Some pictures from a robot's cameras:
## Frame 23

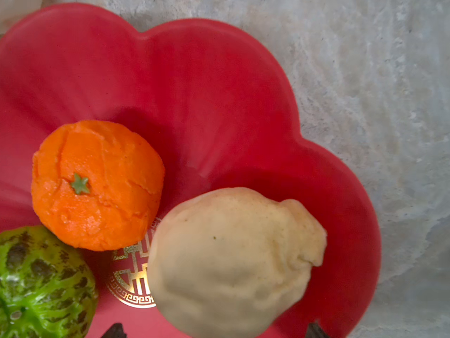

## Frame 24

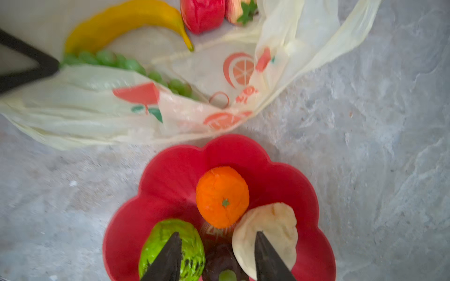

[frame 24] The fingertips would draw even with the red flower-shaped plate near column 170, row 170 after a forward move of 10.0 cm.
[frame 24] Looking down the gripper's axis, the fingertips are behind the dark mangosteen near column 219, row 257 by 4.7 cm.
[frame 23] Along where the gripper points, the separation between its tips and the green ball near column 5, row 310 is 1.1 cm.
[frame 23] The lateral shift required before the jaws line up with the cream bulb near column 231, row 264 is 0.6 cm to the right.
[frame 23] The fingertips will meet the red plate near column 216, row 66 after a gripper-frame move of 0.1 cm to the left, 8.9 cm up and 7.0 cm forward.
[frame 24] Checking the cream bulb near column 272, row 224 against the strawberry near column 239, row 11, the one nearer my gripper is the cream bulb.
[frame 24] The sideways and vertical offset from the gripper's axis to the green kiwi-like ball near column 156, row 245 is 6.2 cm to the left and 6.0 cm down.
